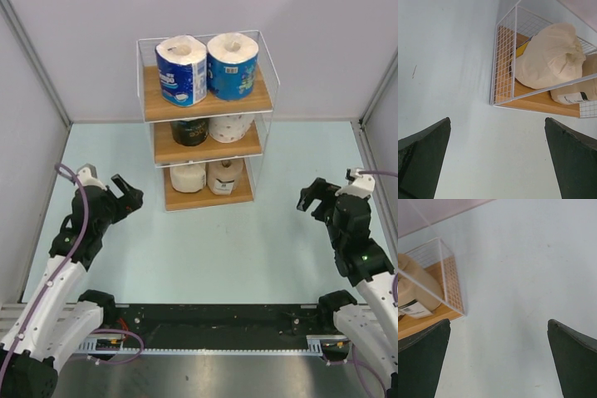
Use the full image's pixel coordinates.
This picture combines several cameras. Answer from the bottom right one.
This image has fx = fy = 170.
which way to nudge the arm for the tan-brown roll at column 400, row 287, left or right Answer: left
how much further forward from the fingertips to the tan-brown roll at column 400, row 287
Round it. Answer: ~5in
